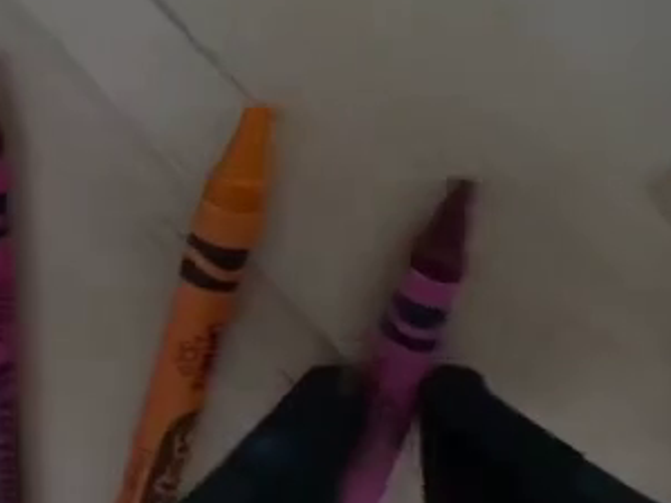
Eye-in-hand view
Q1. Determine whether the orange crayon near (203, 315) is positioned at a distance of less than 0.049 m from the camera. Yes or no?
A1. No

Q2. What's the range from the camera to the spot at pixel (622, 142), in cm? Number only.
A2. 8.8

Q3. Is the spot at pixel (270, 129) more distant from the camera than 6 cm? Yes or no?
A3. Yes

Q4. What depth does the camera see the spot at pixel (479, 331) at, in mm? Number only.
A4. 97

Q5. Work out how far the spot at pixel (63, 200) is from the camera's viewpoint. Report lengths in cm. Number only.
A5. 9.5

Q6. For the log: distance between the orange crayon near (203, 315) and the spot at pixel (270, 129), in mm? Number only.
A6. 26

